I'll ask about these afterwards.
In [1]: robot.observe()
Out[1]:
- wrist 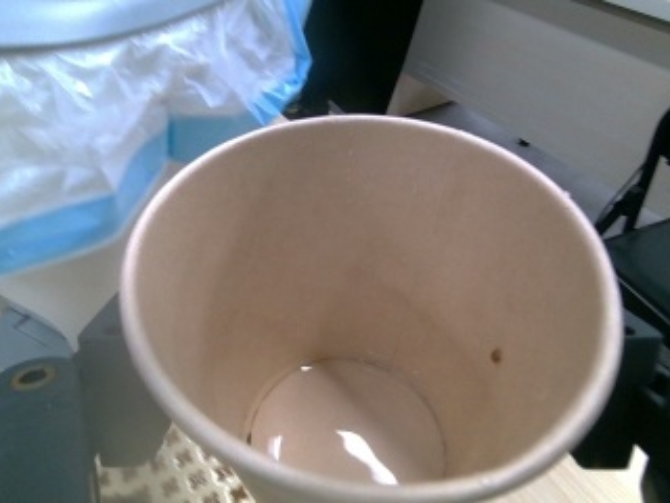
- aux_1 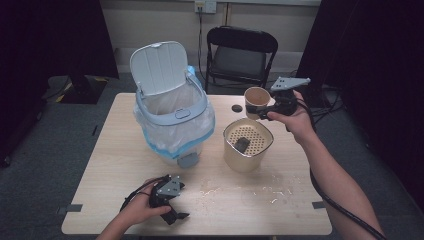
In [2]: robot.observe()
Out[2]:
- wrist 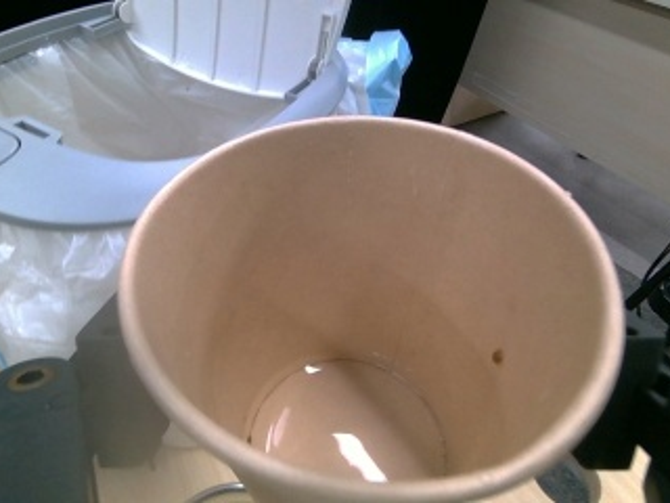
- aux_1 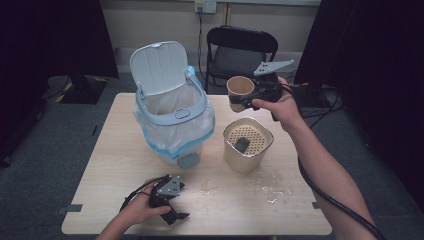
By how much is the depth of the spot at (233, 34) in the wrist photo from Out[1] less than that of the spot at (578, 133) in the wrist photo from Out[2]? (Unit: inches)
49.5 inches
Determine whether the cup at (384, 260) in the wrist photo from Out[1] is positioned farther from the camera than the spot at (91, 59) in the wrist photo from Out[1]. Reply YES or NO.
NO
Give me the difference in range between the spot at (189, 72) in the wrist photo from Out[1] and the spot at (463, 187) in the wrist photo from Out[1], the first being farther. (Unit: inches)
3.8 inches
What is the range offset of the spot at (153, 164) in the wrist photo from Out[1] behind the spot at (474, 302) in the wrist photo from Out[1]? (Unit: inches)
4.0 inches
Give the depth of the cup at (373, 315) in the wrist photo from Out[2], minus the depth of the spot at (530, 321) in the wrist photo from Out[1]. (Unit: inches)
2.0 inches
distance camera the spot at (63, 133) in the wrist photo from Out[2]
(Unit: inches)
10.9 inches
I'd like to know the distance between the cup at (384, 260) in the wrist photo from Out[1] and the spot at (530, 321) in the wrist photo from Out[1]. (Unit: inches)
1.7 inches
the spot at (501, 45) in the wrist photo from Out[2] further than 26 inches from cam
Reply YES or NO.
YES
